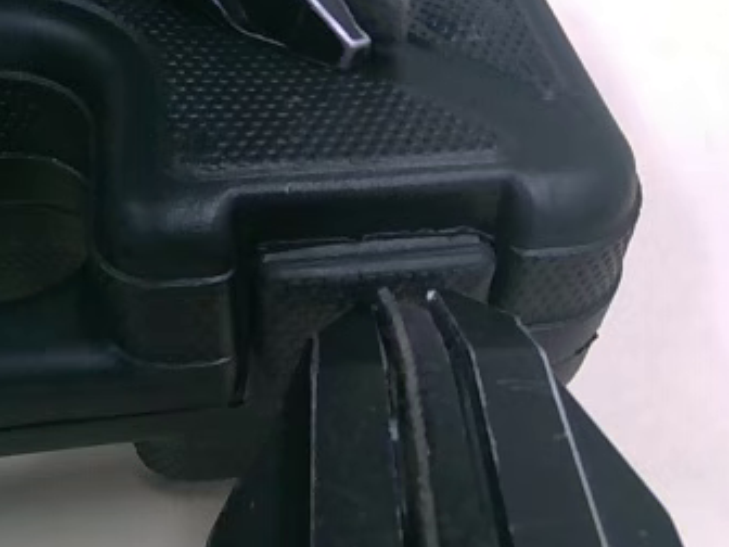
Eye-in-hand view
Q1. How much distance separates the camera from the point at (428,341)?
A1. That's 0.075 m.

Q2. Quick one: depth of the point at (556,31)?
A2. The depth is 0.114 m.

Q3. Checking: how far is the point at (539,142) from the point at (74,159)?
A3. Looks like 0.059 m.

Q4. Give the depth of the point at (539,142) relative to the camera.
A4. Close to 0.099 m.

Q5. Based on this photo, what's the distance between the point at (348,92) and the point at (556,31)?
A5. Around 0.033 m.

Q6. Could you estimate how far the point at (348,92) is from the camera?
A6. 0.100 m or so.

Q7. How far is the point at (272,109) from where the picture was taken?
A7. Roughly 0.097 m.

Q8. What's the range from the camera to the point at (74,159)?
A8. Maybe 0.110 m.

